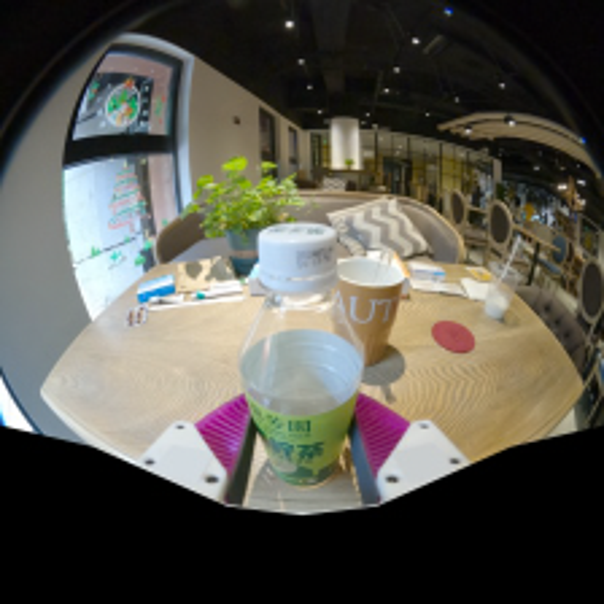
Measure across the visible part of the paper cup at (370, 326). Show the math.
Physical size ≈ 14.0 cm
Opposite edges: (370, 260), (370, 362)
Size in pixels = 362 - 260 = 102 px
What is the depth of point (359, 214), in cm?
132.1
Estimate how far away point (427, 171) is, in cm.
484.9
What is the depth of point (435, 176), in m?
4.849
